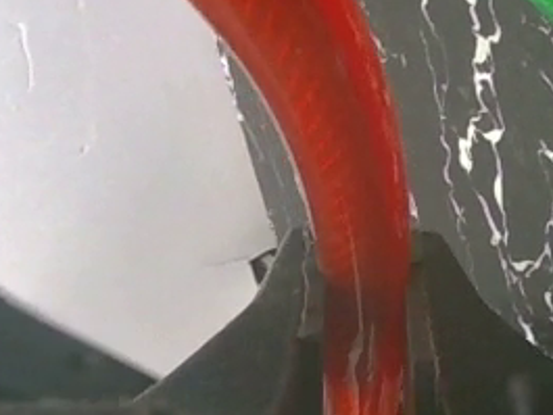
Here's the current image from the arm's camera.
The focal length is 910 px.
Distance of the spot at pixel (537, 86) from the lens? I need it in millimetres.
Close to 392 mm.

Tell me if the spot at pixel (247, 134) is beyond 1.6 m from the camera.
No.

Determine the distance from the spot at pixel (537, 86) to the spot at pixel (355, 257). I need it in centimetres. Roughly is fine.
That's roughly 31 cm.

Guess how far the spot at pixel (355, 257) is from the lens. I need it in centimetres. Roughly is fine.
It's roughly 11 cm from the lens.

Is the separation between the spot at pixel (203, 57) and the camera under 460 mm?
No.

